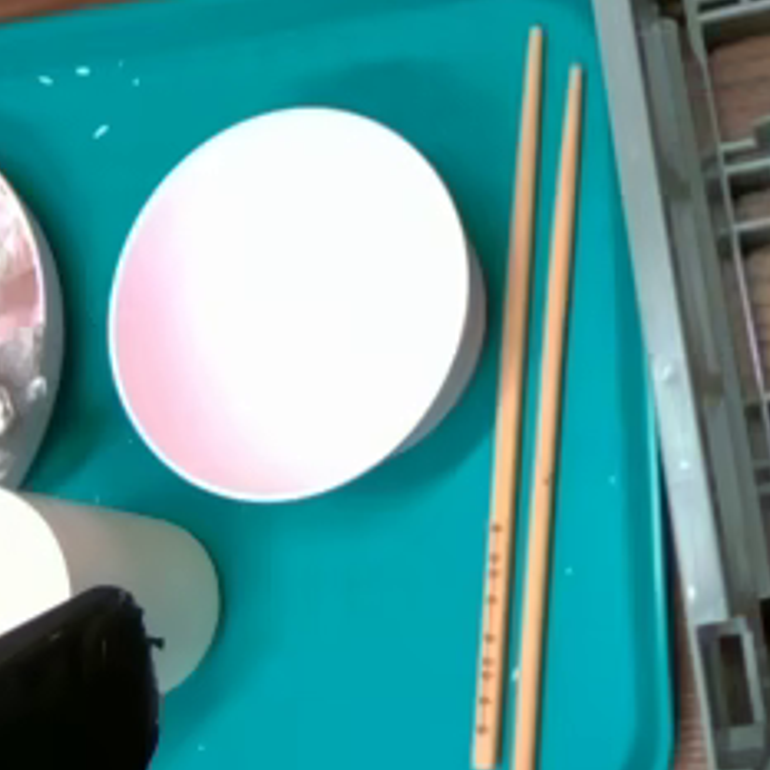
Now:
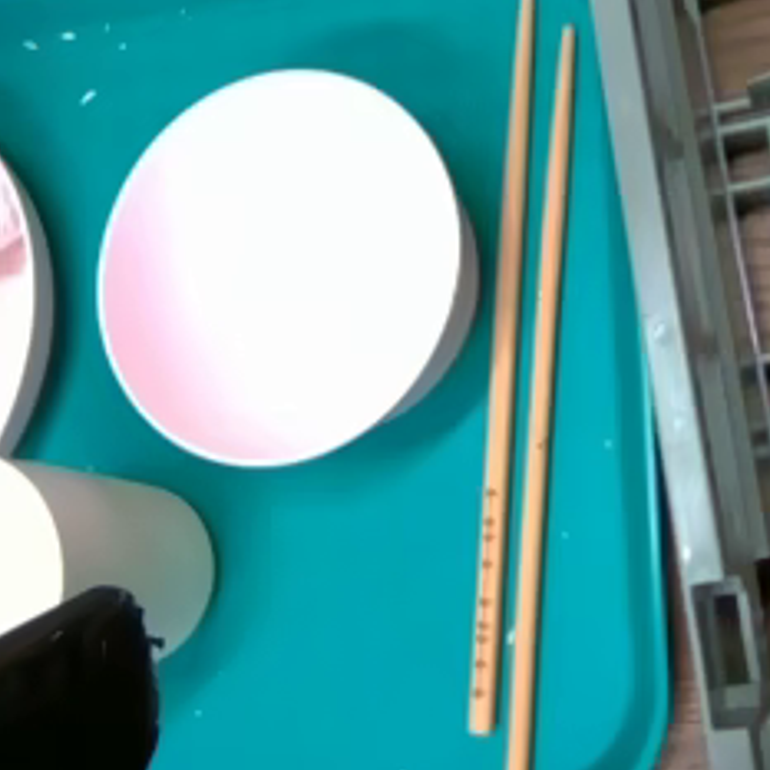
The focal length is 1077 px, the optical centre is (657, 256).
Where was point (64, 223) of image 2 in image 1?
[76, 257]
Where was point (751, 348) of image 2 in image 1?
[756, 386]
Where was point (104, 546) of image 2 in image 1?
[111, 580]
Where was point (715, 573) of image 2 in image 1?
[720, 612]
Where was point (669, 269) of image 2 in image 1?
[675, 310]
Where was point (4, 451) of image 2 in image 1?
[12, 483]
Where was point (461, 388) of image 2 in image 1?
[467, 424]
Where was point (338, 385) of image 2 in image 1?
[345, 419]
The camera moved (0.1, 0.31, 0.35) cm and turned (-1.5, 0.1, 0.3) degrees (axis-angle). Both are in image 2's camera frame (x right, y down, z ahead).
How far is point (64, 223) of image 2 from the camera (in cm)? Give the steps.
Same point in image 1: (76, 257)
Lens distortion: small
With the camera's turn undone = (76, 257) rotated by (1.5, -0.1, -0.3) degrees = (73, 232)
Parallax in x = 73 - 64 = 9 px, too small to triangulate
Estimated depth ≈ 39.6 cm
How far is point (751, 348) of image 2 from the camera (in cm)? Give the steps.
Same point in image 1: (756, 386)
Lens distortion: small
With the camera's turn undone = (756, 386) rotated by (1.5, -0.1, -0.3) degrees = (754, 357)
Parallax in y = 357 - 348 = 9 px, too small to triangulate
Estimated depth ≈ 32.0 cm
